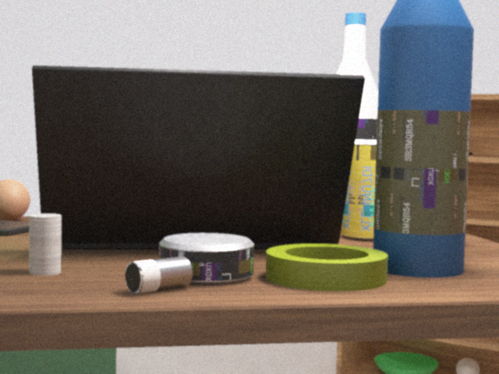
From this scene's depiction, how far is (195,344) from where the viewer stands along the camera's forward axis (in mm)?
615

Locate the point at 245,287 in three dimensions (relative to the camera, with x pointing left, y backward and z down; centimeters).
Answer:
(0.4, -69.3, 8.6)

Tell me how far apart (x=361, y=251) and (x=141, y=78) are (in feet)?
0.88

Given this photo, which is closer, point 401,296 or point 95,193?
point 401,296

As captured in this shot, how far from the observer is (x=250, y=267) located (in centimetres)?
71.7

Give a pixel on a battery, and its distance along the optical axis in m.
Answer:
[158,274], 0.656 m

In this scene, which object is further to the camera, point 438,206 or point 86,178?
point 86,178

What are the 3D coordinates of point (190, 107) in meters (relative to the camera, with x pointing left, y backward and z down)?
(0.058, -0.806, -0.079)

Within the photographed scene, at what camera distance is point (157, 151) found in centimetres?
82.6

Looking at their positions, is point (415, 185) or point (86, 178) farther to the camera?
point (86, 178)

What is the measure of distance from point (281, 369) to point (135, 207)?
172.4cm

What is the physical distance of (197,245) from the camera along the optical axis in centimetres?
69.2

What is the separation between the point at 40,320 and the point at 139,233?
287mm

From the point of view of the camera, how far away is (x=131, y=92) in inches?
31.11

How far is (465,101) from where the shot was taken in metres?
0.76

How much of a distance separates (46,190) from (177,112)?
6.30 inches

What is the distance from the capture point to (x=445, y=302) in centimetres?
64.9

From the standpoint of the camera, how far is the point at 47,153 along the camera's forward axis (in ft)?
2.67
